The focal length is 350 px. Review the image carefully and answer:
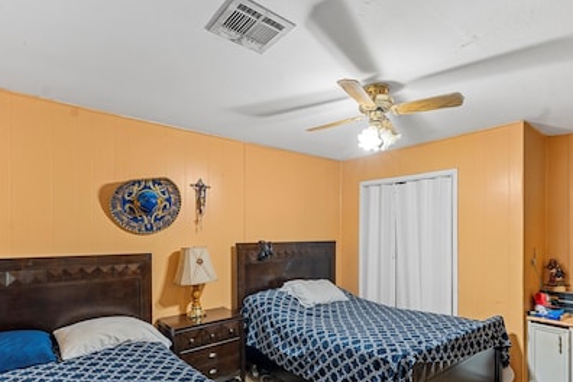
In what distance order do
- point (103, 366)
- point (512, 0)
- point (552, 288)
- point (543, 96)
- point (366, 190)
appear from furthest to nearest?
1. point (366, 190)
2. point (552, 288)
3. point (543, 96)
4. point (103, 366)
5. point (512, 0)

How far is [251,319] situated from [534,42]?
116 inches

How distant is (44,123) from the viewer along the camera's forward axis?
2690 millimetres

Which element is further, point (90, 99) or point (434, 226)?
point (434, 226)

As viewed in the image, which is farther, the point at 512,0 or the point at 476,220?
the point at 476,220

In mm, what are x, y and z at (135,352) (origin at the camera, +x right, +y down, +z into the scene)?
(-977, 1059, 2149)

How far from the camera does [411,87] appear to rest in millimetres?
2335

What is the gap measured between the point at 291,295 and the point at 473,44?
263 centimetres

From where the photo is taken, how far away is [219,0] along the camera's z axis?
5.18 ft

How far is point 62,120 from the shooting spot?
109 inches

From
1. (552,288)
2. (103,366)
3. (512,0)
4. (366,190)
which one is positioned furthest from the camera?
(366,190)

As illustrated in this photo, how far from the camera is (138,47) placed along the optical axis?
196 cm

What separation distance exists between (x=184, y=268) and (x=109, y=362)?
3.65 ft

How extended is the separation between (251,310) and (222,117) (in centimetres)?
181

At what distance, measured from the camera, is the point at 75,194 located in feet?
9.06

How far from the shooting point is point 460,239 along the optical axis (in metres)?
3.36

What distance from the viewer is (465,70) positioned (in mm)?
2128

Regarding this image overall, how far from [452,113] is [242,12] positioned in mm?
1997

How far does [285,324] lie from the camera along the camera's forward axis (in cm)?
289

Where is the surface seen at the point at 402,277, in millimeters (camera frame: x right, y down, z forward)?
(1350, 1016, 3823)

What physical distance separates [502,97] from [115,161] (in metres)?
3.02

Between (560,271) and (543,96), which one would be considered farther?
(560,271)

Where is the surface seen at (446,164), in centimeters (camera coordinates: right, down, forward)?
(165, -24, 354)
